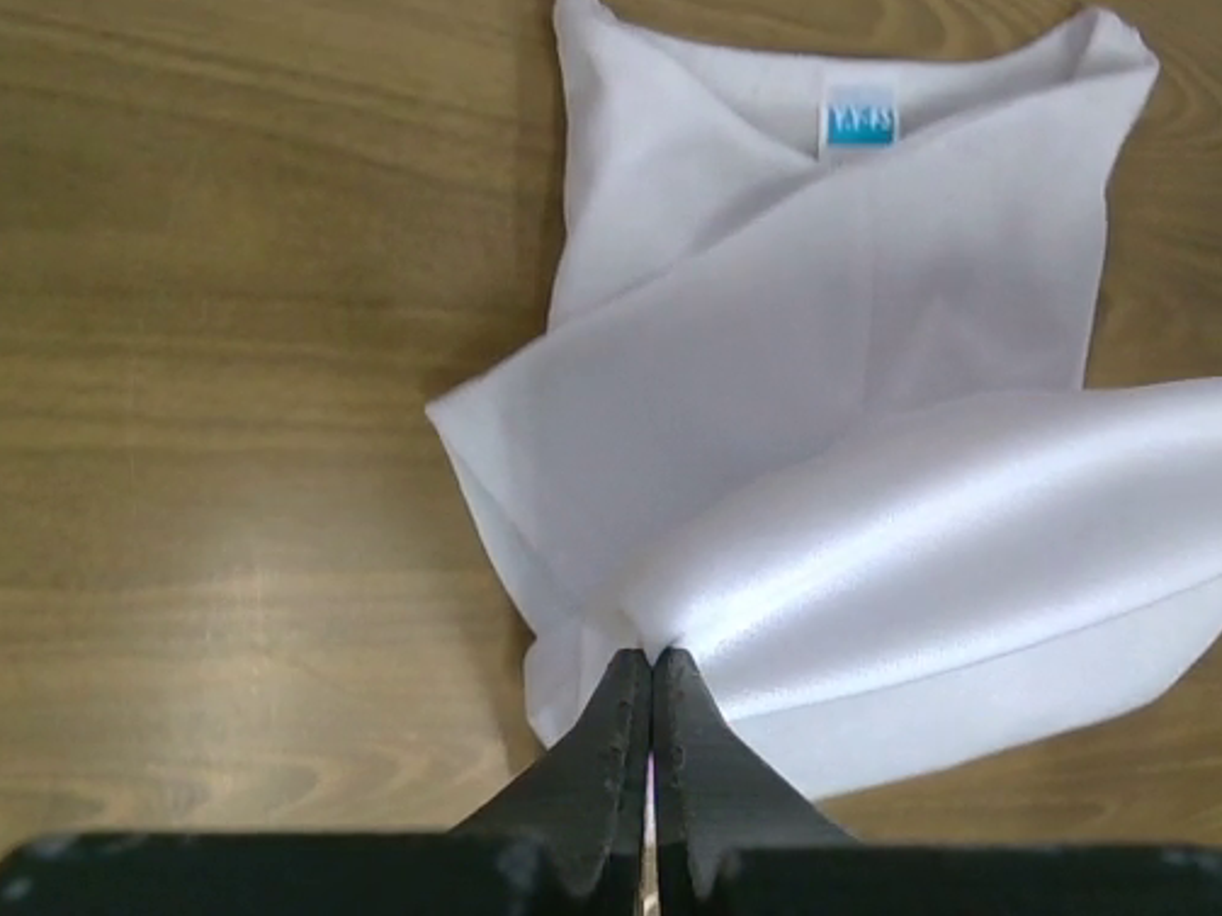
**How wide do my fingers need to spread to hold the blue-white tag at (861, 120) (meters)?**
0.016 m.

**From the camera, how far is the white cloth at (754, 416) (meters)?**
0.272 m.

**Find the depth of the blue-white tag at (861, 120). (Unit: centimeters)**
26.1 cm.

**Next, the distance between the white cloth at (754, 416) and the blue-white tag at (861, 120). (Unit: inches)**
3.4 in.

